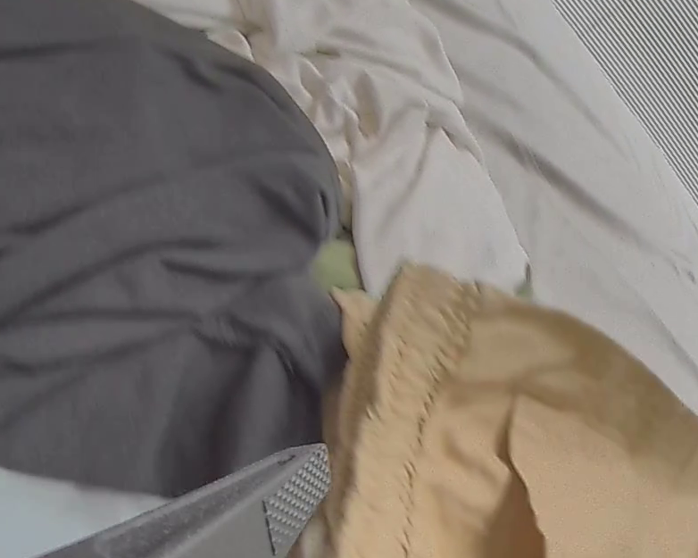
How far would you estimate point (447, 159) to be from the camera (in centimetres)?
27.4

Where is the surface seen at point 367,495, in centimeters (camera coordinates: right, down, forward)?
(0.2, 6.4, 13.7)

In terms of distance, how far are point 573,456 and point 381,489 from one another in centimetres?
11.7

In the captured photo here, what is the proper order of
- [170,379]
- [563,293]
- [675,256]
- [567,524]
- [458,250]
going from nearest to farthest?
[170,379], [567,524], [458,250], [563,293], [675,256]

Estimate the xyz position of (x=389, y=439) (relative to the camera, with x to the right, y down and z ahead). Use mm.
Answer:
(11, 52, 150)

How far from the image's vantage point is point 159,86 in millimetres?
159

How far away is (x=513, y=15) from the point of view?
57.4 centimetres

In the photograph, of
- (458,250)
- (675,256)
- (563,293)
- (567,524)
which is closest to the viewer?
(567,524)

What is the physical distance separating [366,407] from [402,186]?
128 millimetres

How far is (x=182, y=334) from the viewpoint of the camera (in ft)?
0.504

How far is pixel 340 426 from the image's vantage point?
6.06 inches

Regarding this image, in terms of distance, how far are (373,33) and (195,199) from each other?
0.472 ft

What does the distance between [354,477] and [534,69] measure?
1.831 feet

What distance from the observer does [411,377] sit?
0.160 m

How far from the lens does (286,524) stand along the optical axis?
3.44 inches

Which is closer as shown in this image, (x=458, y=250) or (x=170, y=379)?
(x=170, y=379)

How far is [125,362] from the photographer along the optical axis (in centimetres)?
14.1

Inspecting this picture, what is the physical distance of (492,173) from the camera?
360mm

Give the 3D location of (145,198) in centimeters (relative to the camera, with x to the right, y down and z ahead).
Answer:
(-6.5, -2.3, 14.7)

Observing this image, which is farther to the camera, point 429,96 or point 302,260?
point 429,96

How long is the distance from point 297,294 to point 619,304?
33.6 centimetres

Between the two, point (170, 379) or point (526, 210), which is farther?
point (526, 210)

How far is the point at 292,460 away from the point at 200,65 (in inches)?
5.71
